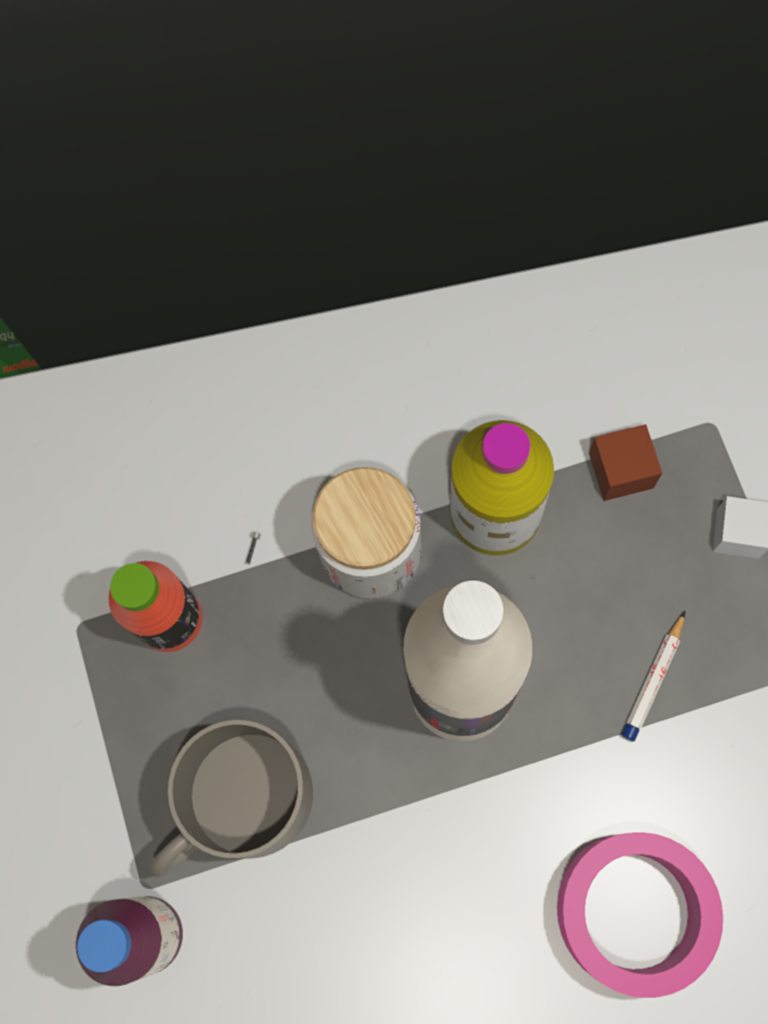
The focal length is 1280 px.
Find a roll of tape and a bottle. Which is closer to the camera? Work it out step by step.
Roll of tape: pixel (698, 916), depth ≈ 85.1 cm
Bottle: pixel (466, 660), depth ≈ 70.2 cm
Compare the depths: 70.2 < 85.1
Closer: bottle
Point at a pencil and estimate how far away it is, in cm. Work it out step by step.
Position in the image: (653, 682)
Edges: (627, 739), (685, 611)
Apparent size = √((685 − 627)² + (739 − 611)²) = 141 px
Actual size ≈ 10.4 cm
Depth = focal length × actual size / apparent size = 1280 × 10.4 / 141 = 94.4 cm
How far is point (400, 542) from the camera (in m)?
0.86
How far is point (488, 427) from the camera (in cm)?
86.0
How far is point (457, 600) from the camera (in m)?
0.65
